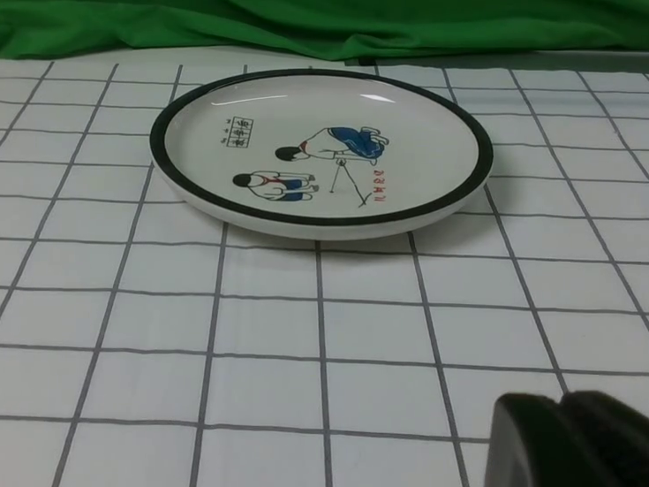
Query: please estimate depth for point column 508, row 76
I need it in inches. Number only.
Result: 23.1
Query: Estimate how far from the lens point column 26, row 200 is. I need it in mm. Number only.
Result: 414
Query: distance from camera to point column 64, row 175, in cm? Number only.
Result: 43.7
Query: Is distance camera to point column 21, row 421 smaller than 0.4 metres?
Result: yes
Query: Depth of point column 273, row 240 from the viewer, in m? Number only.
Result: 0.398
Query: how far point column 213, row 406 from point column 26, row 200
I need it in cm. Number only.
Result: 18.2
